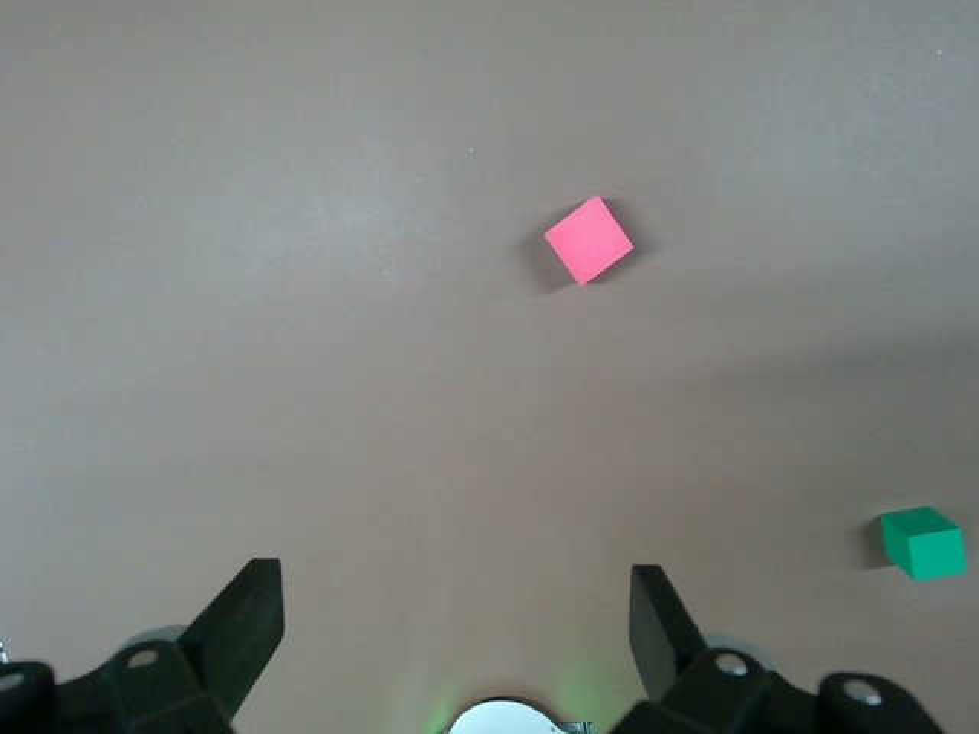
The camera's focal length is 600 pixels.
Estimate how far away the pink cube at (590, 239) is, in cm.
53.7
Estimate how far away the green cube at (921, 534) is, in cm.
58.3
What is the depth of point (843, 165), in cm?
55.9
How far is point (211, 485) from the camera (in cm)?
69.6
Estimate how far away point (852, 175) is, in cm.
56.0
